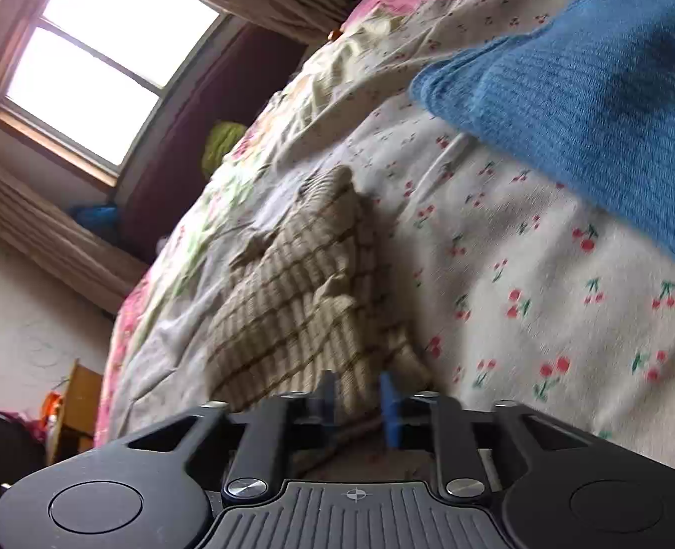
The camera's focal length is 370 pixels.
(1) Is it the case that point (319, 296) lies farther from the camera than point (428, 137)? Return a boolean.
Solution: false
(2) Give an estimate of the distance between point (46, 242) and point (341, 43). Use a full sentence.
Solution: The 3D distance between point (46, 242) and point (341, 43) comes to 2.337 metres.
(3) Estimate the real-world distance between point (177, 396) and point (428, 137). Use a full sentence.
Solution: The real-world distance between point (177, 396) and point (428, 137) is approximately 0.456 metres.
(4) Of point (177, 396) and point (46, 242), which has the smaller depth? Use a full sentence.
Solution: Comparing point (177, 396) with point (46, 242), the nearer to the camera is point (177, 396).
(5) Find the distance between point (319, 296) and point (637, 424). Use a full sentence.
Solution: Point (319, 296) and point (637, 424) sit about 0.185 metres from each other.
